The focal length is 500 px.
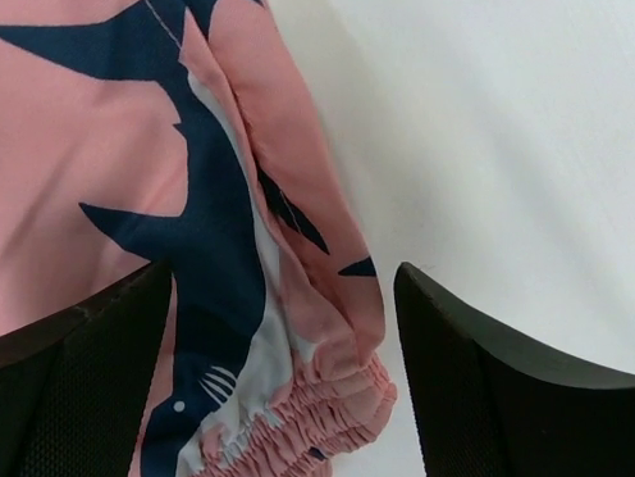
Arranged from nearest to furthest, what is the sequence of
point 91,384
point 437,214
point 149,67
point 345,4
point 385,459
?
point 91,384 → point 149,67 → point 345,4 → point 437,214 → point 385,459

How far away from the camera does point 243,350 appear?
152 millimetres

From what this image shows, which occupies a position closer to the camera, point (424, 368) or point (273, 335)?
point (424, 368)

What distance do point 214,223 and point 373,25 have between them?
0.270 ft

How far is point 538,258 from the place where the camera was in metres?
0.203

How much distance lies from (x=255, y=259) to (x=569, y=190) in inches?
5.04

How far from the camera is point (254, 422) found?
156 mm

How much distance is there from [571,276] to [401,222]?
0.081m

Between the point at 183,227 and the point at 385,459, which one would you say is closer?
the point at 183,227

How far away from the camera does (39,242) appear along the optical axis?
136 mm

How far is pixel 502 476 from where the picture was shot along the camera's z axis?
0.232 feet

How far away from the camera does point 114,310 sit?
0.105 metres

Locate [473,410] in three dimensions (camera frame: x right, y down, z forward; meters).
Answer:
(0.024, 0.027, 0.081)

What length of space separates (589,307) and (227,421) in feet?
0.515

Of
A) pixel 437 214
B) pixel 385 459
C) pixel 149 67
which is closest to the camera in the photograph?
pixel 149 67

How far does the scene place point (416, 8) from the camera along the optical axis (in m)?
0.161

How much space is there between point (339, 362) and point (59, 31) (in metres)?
0.119

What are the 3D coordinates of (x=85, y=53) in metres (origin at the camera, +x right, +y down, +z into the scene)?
(-0.061, -0.049, 0.126)

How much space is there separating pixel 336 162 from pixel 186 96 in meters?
0.058

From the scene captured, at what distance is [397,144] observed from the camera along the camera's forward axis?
17.4 cm

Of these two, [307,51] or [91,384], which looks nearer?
[91,384]

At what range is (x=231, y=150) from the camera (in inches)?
5.42

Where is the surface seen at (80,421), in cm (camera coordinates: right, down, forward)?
(-4.2, 3.2, 8.9)
